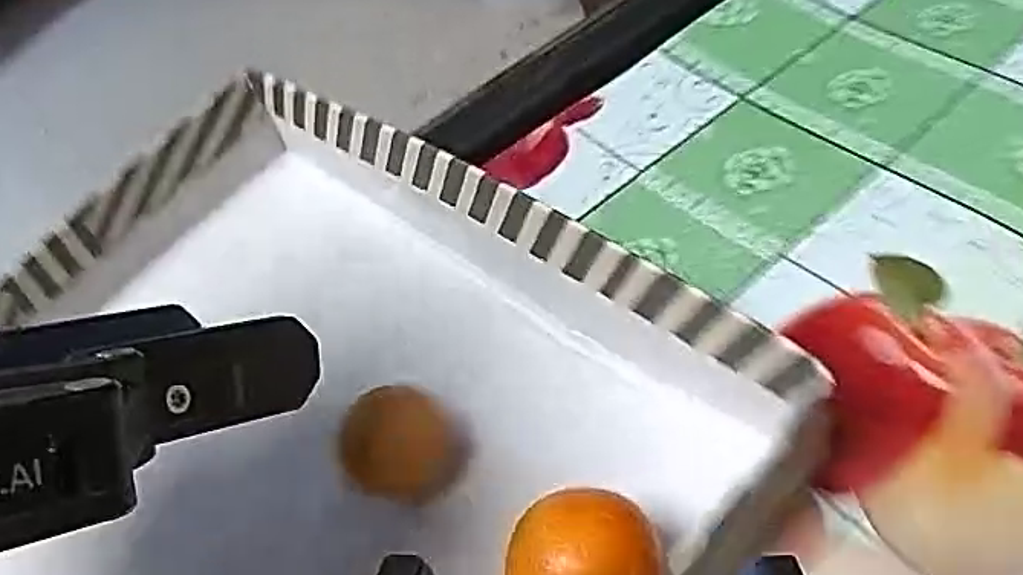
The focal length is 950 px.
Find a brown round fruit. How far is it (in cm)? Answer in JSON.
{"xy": [399, 444], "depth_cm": 21.9}
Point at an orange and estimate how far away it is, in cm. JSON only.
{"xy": [578, 554], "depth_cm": 17.6}
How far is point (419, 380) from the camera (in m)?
0.247
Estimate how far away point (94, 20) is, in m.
2.851
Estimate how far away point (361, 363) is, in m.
0.256
